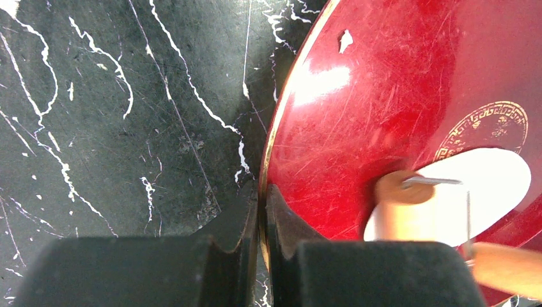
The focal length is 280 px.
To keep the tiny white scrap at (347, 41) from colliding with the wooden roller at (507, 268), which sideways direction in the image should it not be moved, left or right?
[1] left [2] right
2

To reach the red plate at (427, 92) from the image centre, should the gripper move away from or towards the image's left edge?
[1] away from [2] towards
1

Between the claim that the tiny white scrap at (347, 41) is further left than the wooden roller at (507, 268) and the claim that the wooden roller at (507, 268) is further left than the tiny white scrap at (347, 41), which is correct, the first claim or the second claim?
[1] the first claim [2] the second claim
1

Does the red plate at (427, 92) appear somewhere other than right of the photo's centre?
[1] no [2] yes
1

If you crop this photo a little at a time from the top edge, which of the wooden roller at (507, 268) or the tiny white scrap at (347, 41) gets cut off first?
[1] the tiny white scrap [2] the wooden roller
1

